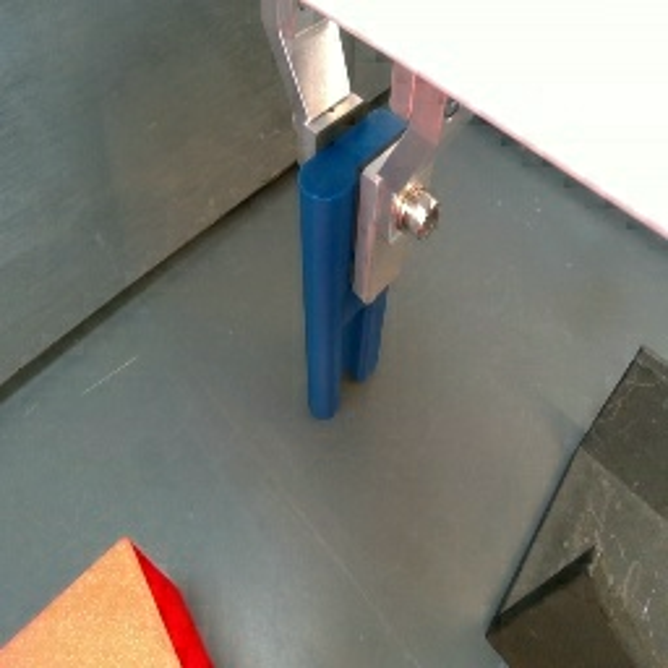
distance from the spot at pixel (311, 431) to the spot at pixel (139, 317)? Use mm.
110 millimeters.
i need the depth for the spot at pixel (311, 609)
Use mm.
158 millimeters.
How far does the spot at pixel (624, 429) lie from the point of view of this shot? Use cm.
17.1 centimeters.
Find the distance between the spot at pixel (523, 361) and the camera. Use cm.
20.9 centimeters.
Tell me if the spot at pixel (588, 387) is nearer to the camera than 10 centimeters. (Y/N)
N.
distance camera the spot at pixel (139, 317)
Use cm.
22.5 centimeters.
